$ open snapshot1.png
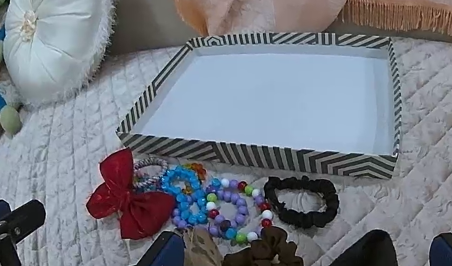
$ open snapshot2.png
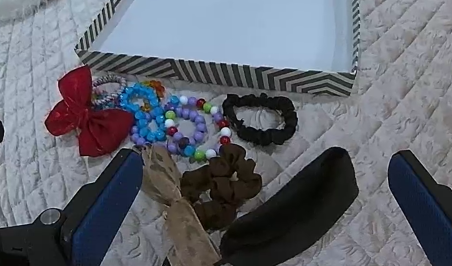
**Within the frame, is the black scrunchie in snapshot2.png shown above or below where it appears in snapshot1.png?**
Above

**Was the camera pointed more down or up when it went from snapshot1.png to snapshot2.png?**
Down

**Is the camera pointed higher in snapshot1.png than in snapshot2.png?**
Yes

